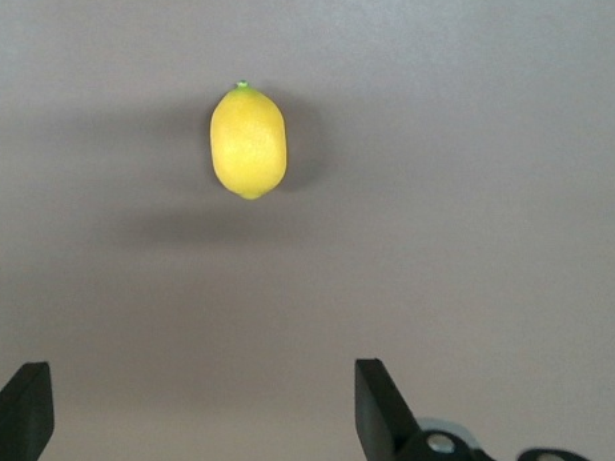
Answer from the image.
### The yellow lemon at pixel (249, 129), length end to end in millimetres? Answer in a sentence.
Based on the photo, the length of the yellow lemon at pixel (249, 129) is estimated at 89 millimeters.

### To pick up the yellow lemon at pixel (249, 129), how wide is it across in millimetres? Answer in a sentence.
Side to side, the width of the yellow lemon at pixel (249, 129) is about 57 millimeters.

